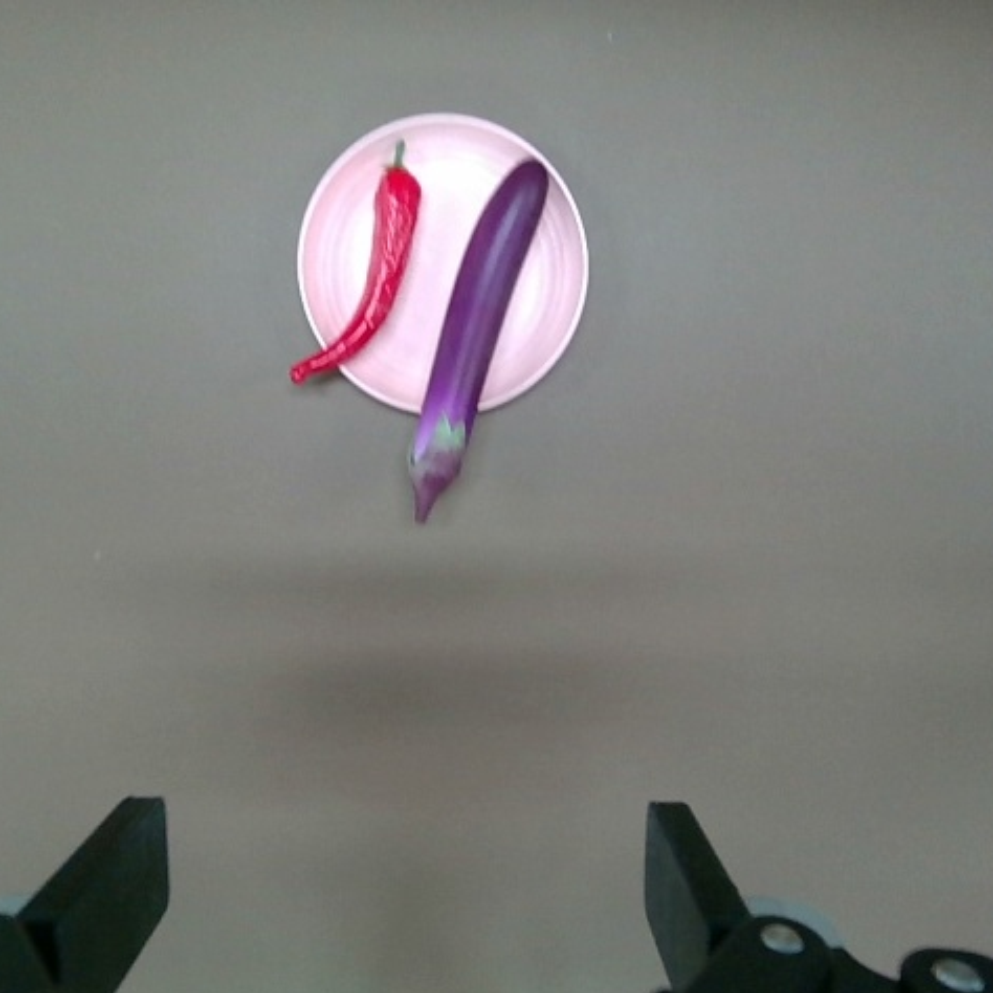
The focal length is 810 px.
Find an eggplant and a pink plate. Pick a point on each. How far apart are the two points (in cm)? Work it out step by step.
Eggplant: pixel (503, 231), depth ≈ 53.1 cm
Pink plate: pixel (461, 156), depth ≈ 55.5 cm
Gap in the image plane ≈ 6.6 cm
Depth gap = 55.5 − 53.1 = 2.4 cm
Straight-line distance = √(gap in the image plane² + depth gap²) = √(6.6² + 2.4²) = 7.0 cm
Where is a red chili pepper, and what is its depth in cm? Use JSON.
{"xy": [401, 193], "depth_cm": 54.6}
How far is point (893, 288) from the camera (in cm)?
57.9
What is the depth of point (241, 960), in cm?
65.8
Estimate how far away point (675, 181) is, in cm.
56.8
